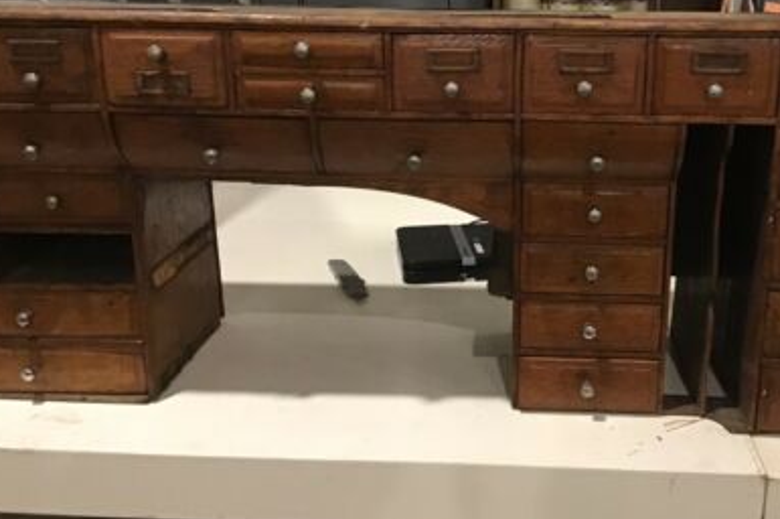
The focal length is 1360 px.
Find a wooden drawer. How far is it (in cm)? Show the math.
Pixel: (215, 144)
Edges: (120, 140), (310, 149)
Apparent size = sqrt((310 - 120)**2 + (149 - 140)**2) = 190 px
Real size ~ 22.3 cm
Distance = focal length * real size / apparent size = 1360 * 22.3 / 190 = 159.6 cm
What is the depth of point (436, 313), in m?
1.944
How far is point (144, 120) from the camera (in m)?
1.573
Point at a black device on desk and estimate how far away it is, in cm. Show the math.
Pixel: (446, 252)
Edges: (400, 254), (493, 250)
Apparent size = sqrt((493 - 400)**2 + (254 - 250)**2) = 93 px
Real size ~ 14.6 cm
Distance = focal length * real size / apparent size = 1360 * 14.6 / 93 = 213.5 cm
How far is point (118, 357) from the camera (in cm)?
168.1
